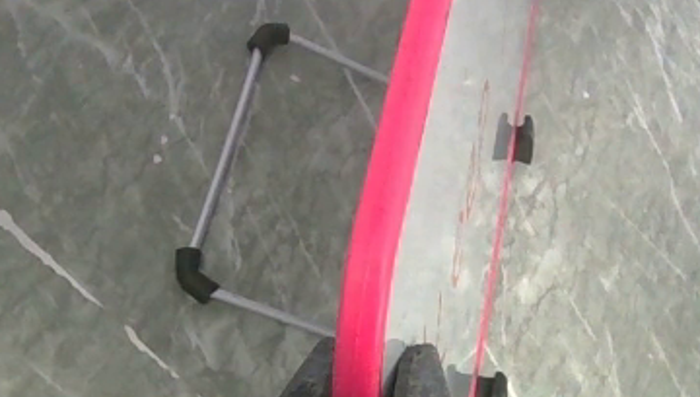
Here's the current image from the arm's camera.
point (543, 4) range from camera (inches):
23
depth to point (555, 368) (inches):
18
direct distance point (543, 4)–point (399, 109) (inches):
19
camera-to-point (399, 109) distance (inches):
5
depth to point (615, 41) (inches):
24
